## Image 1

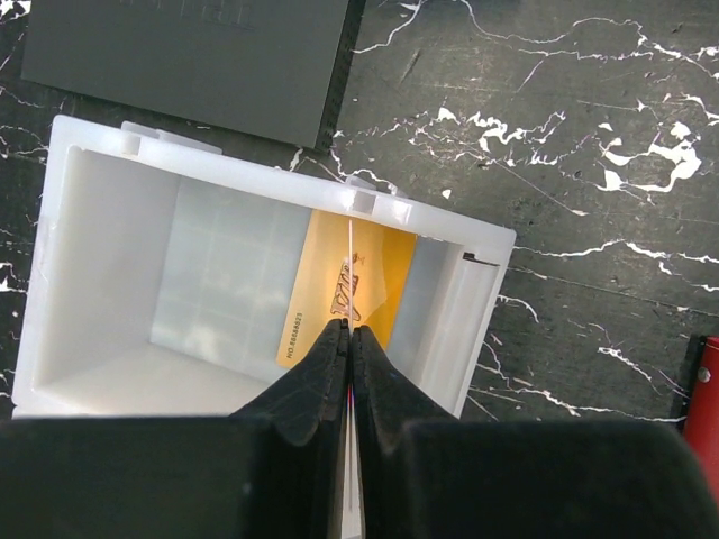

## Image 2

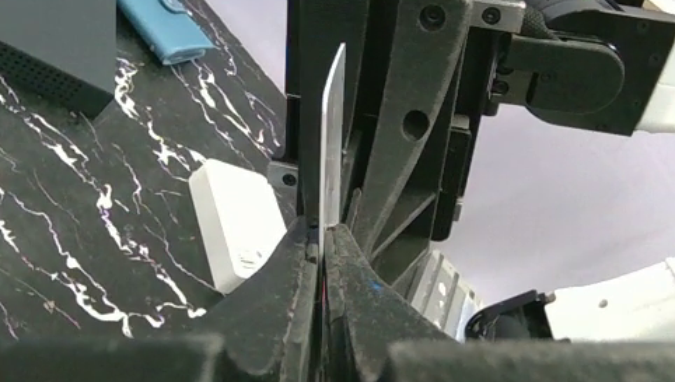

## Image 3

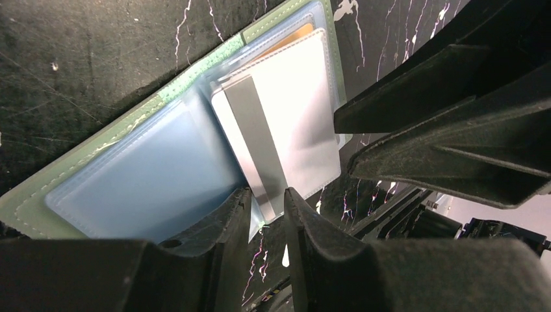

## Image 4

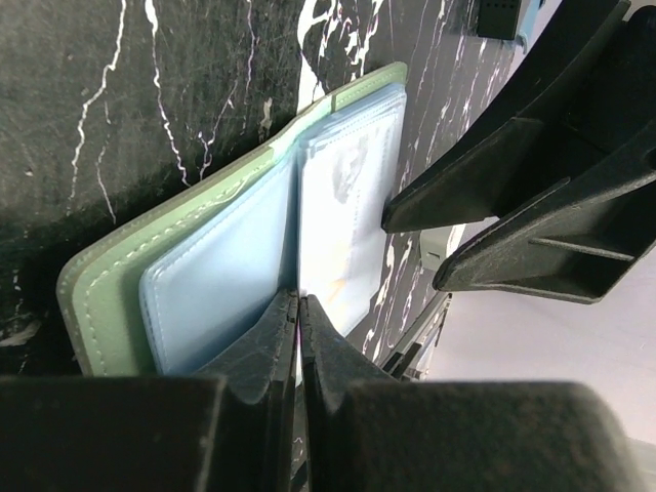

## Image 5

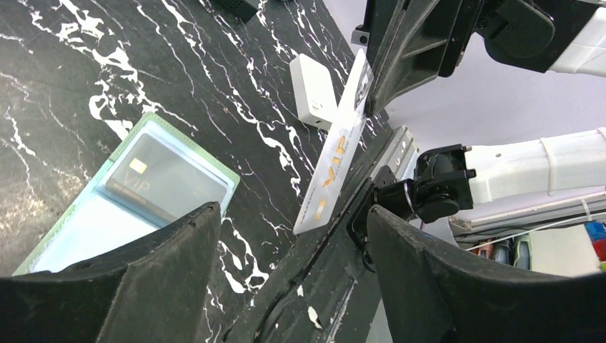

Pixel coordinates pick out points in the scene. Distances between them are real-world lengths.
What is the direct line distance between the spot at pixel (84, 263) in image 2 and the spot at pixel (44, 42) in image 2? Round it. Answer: 15 cm
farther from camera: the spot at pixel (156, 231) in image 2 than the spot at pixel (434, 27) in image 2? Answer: yep
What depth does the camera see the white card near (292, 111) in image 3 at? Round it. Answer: 14 cm
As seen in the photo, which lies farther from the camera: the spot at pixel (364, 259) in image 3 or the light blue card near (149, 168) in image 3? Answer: the light blue card near (149, 168) in image 3
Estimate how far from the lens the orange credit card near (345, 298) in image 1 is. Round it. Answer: 24 cm
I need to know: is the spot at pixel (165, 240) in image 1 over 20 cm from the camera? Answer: yep
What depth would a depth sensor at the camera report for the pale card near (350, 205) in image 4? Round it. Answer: 15 cm
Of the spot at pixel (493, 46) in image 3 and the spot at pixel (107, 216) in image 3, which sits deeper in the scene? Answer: the spot at pixel (493, 46) in image 3
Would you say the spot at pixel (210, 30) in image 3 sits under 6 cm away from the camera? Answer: nope
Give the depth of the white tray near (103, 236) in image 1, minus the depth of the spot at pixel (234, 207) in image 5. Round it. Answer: -9 cm
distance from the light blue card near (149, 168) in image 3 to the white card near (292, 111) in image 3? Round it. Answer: 7 cm
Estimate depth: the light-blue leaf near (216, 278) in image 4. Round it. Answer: 10 cm
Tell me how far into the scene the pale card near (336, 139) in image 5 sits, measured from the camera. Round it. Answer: 15 cm
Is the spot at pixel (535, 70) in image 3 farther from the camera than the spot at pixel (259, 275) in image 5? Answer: nope
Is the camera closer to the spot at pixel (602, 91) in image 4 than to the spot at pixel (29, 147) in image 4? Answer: nope
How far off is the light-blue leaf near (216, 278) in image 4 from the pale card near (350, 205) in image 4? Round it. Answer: 7 cm
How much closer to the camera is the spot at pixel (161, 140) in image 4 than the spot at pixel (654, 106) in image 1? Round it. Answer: 13 cm
